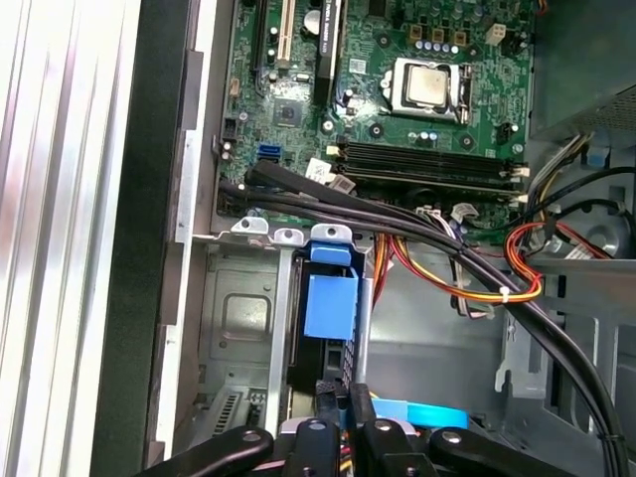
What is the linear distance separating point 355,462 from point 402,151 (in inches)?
9.58

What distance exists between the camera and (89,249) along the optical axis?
31.2 cm

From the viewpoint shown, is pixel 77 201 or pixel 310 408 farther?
pixel 77 201

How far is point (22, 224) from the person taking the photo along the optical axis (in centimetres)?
30.9

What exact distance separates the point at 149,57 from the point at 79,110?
8.50 inches

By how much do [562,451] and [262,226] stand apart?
24.7cm

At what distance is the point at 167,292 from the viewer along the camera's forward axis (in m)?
0.149

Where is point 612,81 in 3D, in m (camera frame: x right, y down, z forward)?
(0.187, -0.103, 0.247)

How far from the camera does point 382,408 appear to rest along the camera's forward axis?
162 mm

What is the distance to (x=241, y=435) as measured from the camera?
10.2 cm

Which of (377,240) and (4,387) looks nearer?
(377,240)

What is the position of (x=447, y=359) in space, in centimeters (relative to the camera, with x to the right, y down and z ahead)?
(10.8, 9.7, 32.8)

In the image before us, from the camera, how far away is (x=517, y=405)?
0.998 ft

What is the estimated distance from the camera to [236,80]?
0.304 metres

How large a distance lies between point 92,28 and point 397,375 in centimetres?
37.9

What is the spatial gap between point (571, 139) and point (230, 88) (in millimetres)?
279

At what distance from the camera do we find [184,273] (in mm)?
153

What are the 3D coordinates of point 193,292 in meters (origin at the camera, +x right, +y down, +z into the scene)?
(-0.086, 0.034, 0.269)

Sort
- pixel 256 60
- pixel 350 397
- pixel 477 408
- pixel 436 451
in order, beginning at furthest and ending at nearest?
pixel 477 408 → pixel 256 60 → pixel 350 397 → pixel 436 451

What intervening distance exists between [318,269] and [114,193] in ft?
0.741

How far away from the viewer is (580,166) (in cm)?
33.2

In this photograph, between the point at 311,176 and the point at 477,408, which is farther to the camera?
the point at 477,408

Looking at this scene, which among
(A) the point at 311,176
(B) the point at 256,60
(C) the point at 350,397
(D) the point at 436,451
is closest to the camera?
(D) the point at 436,451
